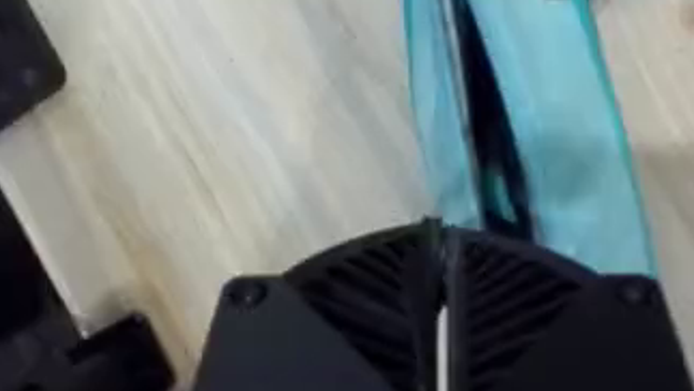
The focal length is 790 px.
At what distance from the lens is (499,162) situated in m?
0.347

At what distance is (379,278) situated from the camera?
17.5 cm

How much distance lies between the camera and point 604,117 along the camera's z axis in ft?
1.034

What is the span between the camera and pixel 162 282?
1.462 feet

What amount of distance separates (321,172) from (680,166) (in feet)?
0.583

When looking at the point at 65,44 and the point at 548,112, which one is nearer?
the point at 548,112

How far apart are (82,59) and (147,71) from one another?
3.9cm

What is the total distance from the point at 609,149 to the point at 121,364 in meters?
0.283

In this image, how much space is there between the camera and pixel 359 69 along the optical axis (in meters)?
0.398

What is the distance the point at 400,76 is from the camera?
39.1cm

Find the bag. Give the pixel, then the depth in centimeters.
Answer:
(514, 78), 28.4 centimeters

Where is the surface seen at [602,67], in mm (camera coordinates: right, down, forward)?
(111, -56, 330)

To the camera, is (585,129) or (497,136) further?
(497,136)

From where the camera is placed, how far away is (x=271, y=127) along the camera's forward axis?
1.365 ft

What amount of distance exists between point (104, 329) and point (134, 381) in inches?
1.30

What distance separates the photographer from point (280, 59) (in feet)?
1.347

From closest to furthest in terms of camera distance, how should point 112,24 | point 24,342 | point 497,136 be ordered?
point 497,136
point 112,24
point 24,342

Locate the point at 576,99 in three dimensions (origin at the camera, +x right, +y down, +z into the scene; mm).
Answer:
(91, -38, 304)
